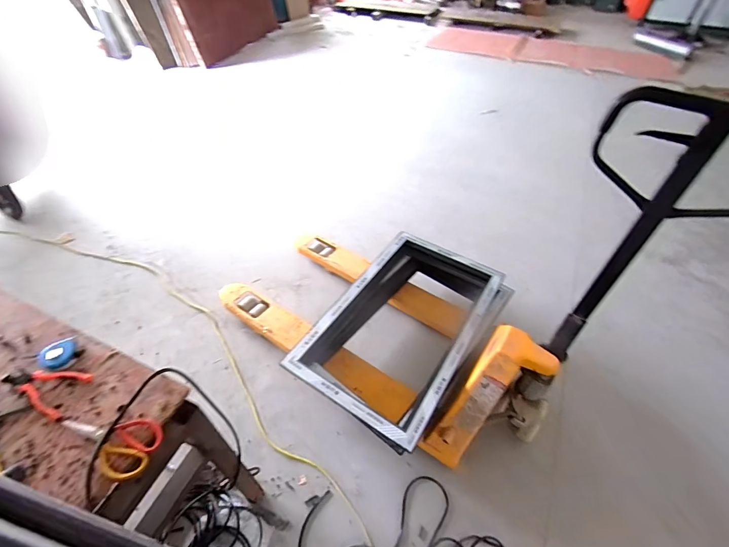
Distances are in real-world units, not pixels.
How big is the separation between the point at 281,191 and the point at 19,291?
4.995ft

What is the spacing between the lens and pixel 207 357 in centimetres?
171.2

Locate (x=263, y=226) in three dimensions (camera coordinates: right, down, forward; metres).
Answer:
(-0.670, -0.311, 2.347)

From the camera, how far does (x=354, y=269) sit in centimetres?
200.6

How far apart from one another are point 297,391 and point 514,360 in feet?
2.957

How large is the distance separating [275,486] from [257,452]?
15.3 cm

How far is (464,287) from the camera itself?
5.699 ft

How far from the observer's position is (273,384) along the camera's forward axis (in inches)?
61.50

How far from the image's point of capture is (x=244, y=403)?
1.522 metres

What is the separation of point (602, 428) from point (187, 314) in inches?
79.69

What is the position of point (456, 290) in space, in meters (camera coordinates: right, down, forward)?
(0.461, 0.085, 1.776)

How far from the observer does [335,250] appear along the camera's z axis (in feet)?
6.683

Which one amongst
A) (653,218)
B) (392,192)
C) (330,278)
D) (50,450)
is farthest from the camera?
(392,192)

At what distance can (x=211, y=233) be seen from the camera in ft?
7.309

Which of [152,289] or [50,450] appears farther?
[152,289]

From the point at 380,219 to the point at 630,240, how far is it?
5.218 feet

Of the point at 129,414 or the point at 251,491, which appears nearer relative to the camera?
the point at 129,414

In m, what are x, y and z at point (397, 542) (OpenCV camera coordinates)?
(0.109, 0.895, 1.182)

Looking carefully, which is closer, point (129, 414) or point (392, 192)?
point (129, 414)

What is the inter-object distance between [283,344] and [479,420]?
2.896ft

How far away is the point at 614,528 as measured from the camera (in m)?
1.445

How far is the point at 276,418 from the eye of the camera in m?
1.486

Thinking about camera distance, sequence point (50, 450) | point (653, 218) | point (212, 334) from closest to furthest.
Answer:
point (50, 450) < point (653, 218) < point (212, 334)
